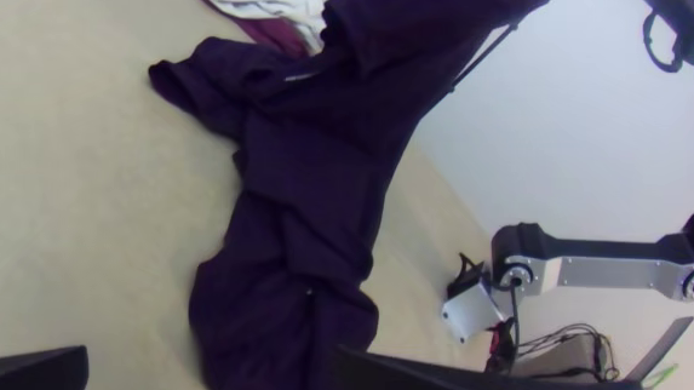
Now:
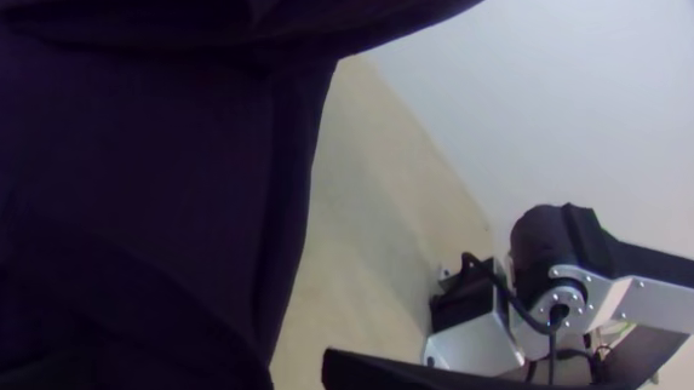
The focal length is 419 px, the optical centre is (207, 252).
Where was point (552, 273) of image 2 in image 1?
[507, 261]
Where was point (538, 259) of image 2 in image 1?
[501, 255]
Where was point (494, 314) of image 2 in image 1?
[482, 289]
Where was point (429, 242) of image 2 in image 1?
[447, 256]
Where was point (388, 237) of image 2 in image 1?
[423, 250]
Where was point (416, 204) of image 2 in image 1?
[443, 238]
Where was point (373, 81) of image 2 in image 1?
[421, 163]
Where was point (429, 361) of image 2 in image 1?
[446, 316]
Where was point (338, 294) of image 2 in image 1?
[394, 268]
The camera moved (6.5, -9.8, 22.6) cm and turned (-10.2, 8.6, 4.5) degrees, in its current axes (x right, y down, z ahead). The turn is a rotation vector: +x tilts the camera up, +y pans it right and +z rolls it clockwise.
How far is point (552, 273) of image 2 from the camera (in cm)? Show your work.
Match in image 1: (507, 261)
Lens distortion: too large to triangulate
Depth ≈ 18.7 cm
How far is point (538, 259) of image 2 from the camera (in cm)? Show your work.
Match in image 1: (501, 255)
Lens distortion: too large to triangulate
Depth ≈ 19.8 cm
